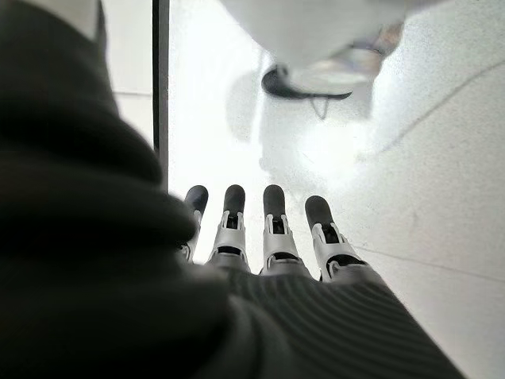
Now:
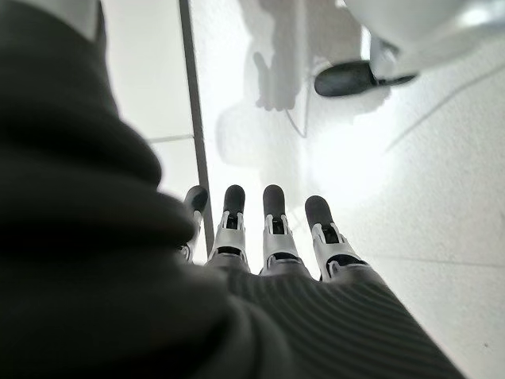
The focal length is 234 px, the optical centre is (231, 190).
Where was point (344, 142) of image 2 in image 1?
[302, 136]
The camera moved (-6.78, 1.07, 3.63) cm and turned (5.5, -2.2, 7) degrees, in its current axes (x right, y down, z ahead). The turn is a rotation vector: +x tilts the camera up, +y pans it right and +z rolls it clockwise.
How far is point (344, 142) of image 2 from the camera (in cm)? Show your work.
Same point in image 1: (302, 136)
Lens distortion: small
With the camera's turn undone = (302, 136) rotated by (-5.5, 2.2, -7) degrees = (305, 150)
Shift in x = 305 - 344 = -39 px
Pixels from centre = 305 - 231 = 74 px
Depth = (focal length * move right - pixels from centre * move ahead) / shift = (234 * (-6.78) - 74 * 3.63) / (-39) = (-1586.52 - 268.62) / (-39) = -1855.14 / (-39) = 47.6 cm
